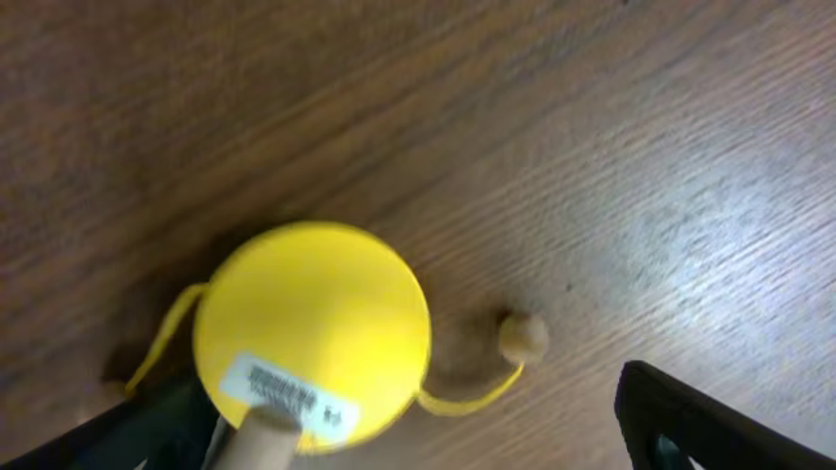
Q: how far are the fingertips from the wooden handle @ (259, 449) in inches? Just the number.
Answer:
1.4
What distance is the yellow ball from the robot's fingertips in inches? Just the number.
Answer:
1.2
